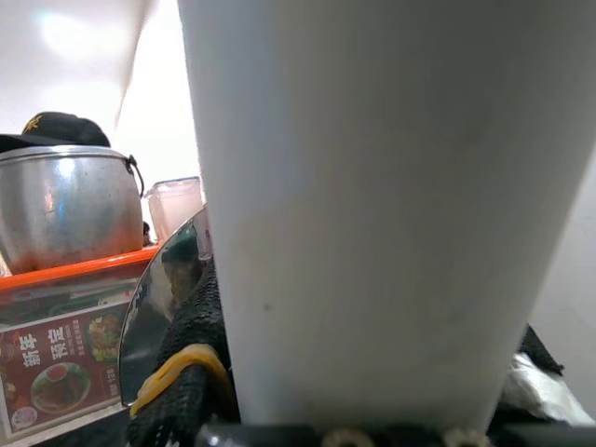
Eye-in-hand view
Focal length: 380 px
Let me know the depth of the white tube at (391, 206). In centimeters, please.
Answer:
4.6 centimeters
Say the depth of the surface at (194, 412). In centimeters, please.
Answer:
6.4 centimeters
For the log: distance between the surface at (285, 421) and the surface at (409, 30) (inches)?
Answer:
2.5 inches
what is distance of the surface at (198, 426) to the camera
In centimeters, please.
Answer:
6.3 centimeters
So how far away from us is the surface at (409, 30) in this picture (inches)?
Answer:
1.5 inches
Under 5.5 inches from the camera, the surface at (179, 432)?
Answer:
yes
